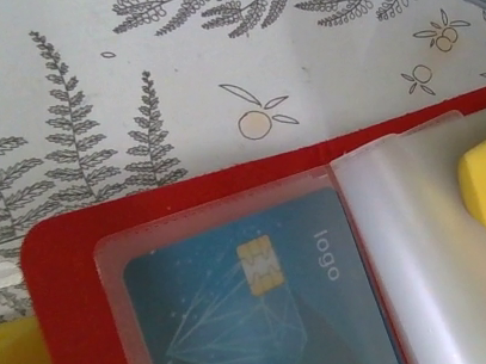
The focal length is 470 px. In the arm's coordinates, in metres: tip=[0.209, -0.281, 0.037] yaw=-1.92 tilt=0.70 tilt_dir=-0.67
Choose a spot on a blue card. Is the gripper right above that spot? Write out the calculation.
Blue card: at (254, 329)
Going straight down, the gripper lands at: (296, 330)
Offset right in the picture ≈ -0.009 m
Offset up in the picture ≈ 0.001 m
Picture right, in the arm's axes = (cos(yaw), sin(yaw)) = (cos(-1.92), sin(-1.92)) = (-0.342, -0.940)
Picture up, in the arm's axes = (-sin(yaw), cos(yaw)) = (0.940, -0.342)
Move = offset right * picture right + offset up * picture up = -0.009 * (-0.342, -0.940) + 0.001 * (0.940, -0.342) = (0.004, 0.008) m
Goal = tip + move = (0.209, -0.281) + (0.004, 0.008) = (0.213, -0.273) m
Length of the move = sqrt(0.004^2 + 0.008^2) = 0.009 m
Lined up (within 0.02 m)? 0.009 < 0.02, so yes
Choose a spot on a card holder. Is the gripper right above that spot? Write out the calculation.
Card holder: at (63, 271)
Going straight down, the gripper lands at: (296, 330)
Offset right in the picture ≈ -0.045 m
Offset up in the picture ≈ 0.013 m
Picture right, in the arm's axes = (cos(yaw), sin(yaw)) = (cos(-1.92), sin(-1.92)) = (-0.342, -0.940)
Picture up, in the arm's axes = (-sin(yaw), cos(yaw)) = (0.940, -0.342)
Move = offset right * picture right + offset up * picture up = -0.045 * (-0.342, -0.940) + 0.013 * (0.940, -0.342) = (0.028, 0.038) m
Goal = tip + move = (0.209, -0.281) + (0.028, 0.038) = (0.237, -0.243) m
Length of the move = sqrt(0.028^2 + 0.038^2) = 0.047 m
Lined up (within 0.02 m)? 0.047 >= 0.02, so no
